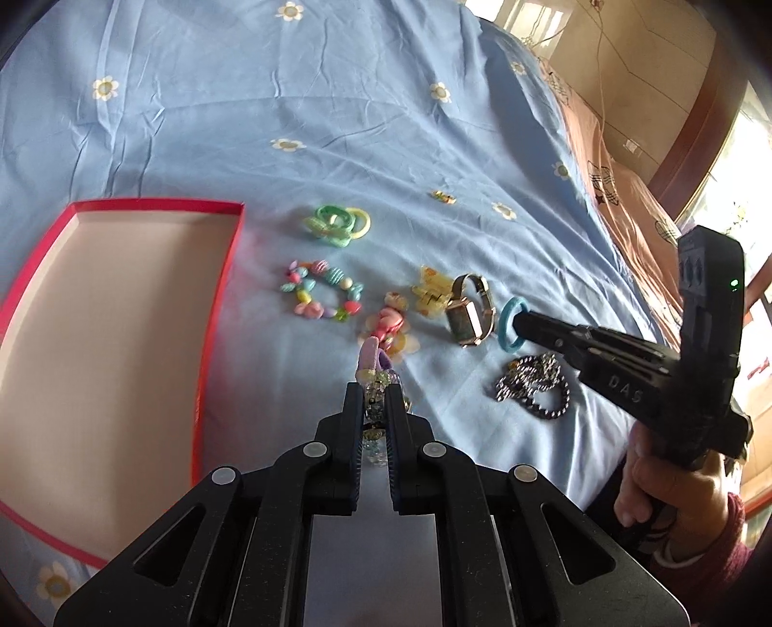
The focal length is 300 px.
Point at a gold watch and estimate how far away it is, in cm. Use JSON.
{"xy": [468, 314], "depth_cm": 23.3}
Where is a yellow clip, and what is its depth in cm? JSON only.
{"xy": [429, 289], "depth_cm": 25.2}
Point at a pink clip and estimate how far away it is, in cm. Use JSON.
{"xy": [386, 325], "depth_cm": 22.4}
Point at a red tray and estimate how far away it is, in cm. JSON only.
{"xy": [120, 354], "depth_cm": 15.4}
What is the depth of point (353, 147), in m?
0.40
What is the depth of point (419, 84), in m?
0.44
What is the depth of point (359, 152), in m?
0.39
